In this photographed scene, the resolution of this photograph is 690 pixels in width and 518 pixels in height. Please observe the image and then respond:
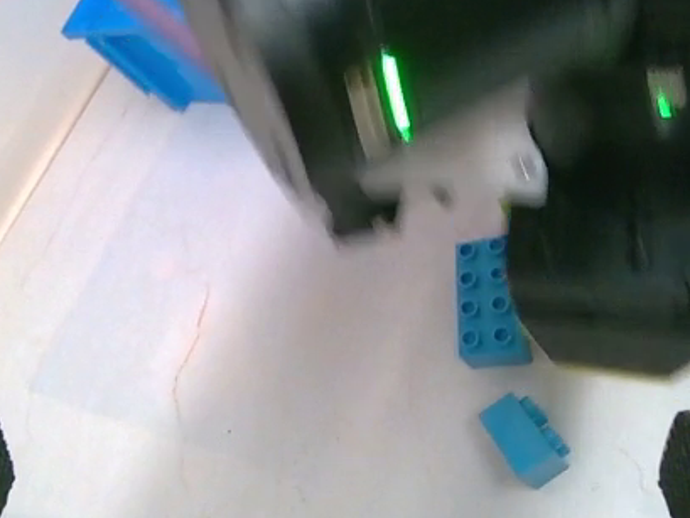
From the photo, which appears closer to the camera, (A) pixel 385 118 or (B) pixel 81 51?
(A) pixel 385 118

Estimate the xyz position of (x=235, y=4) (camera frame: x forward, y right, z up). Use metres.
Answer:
(0.080, -0.014, 0.032)

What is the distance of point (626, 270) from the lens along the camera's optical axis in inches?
6.39

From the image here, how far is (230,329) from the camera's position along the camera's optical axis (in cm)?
43.8

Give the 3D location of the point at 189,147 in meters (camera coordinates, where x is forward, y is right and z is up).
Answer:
(0.540, -0.129, 0.092)

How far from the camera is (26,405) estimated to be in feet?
1.651

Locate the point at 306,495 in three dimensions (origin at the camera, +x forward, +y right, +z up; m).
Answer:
(0.364, -0.021, -0.125)

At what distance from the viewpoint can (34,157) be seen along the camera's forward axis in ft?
2.144

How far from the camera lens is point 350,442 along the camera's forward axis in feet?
1.199

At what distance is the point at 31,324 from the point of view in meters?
0.542

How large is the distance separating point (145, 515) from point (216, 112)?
1.007 feet

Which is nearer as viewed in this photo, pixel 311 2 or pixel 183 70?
pixel 311 2

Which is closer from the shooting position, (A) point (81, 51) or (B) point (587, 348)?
(B) point (587, 348)

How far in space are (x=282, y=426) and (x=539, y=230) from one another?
0.832ft

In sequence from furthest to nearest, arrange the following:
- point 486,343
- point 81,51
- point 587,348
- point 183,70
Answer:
point 81,51 → point 183,70 → point 486,343 → point 587,348

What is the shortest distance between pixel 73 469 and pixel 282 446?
167mm

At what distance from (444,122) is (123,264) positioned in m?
0.464

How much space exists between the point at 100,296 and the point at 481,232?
0.304 m

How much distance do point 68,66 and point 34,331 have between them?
287mm

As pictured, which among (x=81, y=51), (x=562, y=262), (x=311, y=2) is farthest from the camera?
(x=81, y=51)

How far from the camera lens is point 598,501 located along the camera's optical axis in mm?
298

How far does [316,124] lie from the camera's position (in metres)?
0.089

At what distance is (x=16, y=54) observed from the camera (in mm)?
614
